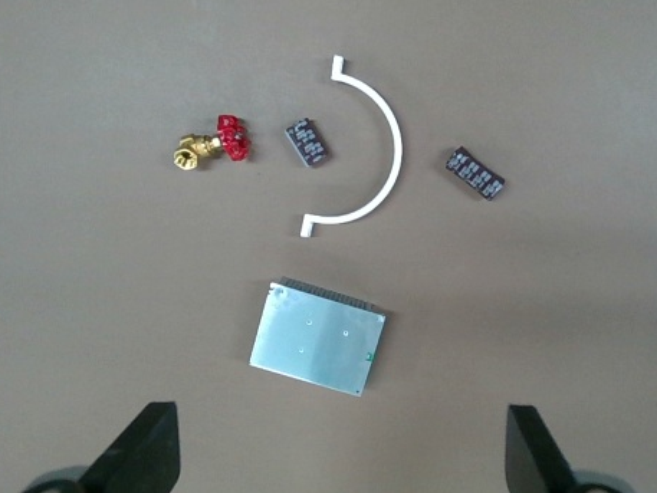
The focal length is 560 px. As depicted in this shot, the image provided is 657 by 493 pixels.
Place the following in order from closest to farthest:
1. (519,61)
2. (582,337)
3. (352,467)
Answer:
(519,61)
(582,337)
(352,467)

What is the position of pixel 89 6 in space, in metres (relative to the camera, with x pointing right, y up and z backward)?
(-0.260, 0.263, -0.620)

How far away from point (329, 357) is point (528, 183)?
29.3 centimetres

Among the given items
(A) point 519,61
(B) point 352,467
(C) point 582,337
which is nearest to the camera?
(A) point 519,61

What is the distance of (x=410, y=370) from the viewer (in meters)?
0.654

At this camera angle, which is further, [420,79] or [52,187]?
[52,187]

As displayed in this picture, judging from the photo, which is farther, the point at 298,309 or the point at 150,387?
the point at 150,387

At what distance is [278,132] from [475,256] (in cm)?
26.2

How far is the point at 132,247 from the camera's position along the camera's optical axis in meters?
0.662

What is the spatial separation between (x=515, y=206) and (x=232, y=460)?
17.85 inches

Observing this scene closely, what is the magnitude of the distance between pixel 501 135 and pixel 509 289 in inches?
6.89

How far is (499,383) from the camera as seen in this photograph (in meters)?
0.645

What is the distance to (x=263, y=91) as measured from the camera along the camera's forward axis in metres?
0.617

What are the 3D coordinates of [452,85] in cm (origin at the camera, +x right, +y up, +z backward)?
(13.5, 17.6, -59.5)

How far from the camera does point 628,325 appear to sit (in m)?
0.618

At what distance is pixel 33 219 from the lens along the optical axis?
0.668 metres

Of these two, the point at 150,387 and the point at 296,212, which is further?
the point at 150,387

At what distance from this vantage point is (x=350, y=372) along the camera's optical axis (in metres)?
0.622

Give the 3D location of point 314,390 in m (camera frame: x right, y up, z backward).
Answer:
(-0.016, -0.169, -0.670)

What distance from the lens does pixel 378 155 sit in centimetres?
61.6

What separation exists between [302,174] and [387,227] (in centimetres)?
11.3

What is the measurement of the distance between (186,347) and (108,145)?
0.811 ft

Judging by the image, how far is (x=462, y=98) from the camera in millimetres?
596
